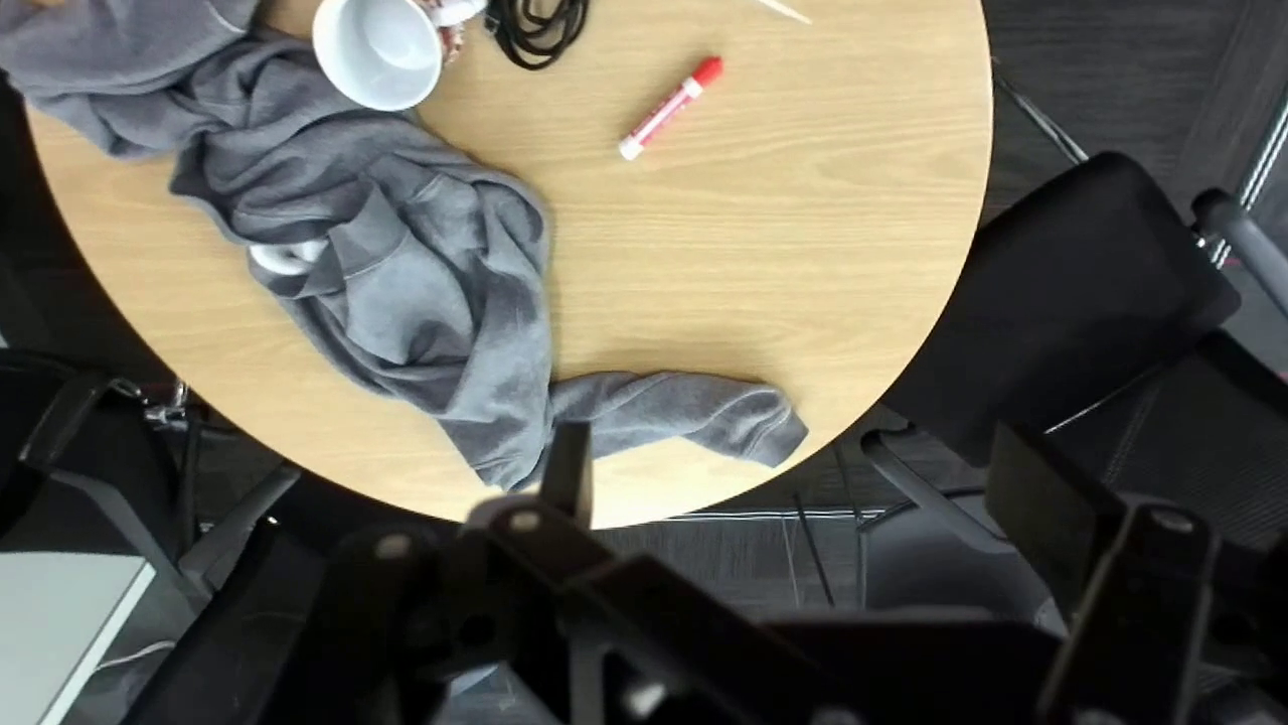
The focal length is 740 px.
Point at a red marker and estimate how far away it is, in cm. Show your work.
Location: (708, 71)
Endpoints: (622, 155), (721, 59)
Span in pixels = sqrt((721 - 622)**2 + (155 - 59)**2) = 138 px
Physical span ~ 12.0 cm
Distance = focal length * physical span / span in pixels = 740 * 12.0 / 138 = 64.3 cm
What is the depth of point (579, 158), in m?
0.70
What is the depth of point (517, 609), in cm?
11.5
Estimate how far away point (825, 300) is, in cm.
79.9
